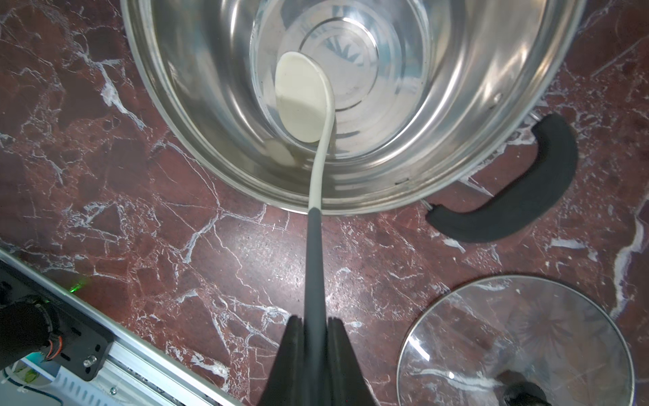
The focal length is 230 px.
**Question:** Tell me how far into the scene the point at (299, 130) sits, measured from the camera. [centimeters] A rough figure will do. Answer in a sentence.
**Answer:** The image puts the point at (299, 130) at a depth of 24 cm.

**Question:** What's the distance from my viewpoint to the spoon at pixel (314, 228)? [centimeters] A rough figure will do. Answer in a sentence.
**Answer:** Seen from the camera, the spoon at pixel (314, 228) lies at a depth of 12 cm.

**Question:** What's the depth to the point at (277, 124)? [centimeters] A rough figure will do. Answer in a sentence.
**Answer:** The depth of the point at (277, 124) is 25 cm.

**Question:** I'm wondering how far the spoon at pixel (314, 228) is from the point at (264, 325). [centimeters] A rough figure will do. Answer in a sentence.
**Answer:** The distance of the point at (264, 325) from the spoon at pixel (314, 228) is about 22 cm.

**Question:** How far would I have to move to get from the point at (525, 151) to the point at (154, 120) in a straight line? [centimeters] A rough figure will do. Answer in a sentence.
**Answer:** The point at (525, 151) and the point at (154, 120) sit about 41 cm from each other.

